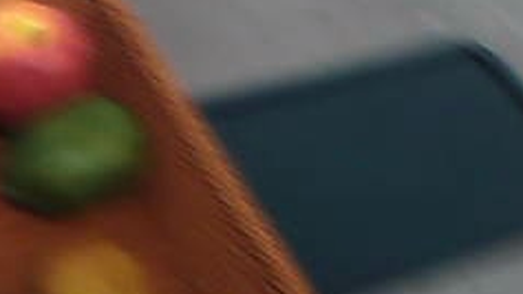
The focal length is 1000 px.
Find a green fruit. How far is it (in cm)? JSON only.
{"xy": [82, 151], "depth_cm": 51.9}
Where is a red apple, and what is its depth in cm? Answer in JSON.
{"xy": [23, 54], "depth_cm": 53.9}
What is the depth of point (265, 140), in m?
0.626
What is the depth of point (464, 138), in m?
0.656
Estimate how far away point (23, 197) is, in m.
0.521
